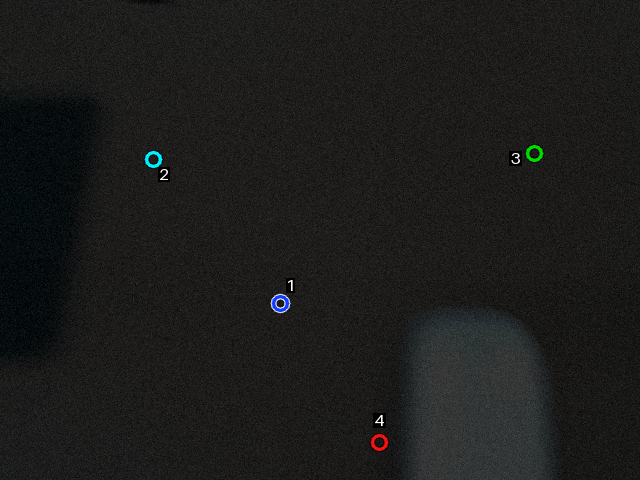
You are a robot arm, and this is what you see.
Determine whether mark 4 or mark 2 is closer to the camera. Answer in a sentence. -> Mark 4 is closer.
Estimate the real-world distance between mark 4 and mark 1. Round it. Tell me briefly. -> approx 8cm
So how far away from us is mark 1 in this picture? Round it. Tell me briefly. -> 39cm from the camera.
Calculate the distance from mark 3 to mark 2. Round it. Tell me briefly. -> About 21cm apart.
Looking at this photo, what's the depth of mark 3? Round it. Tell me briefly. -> Looks like 42cm.
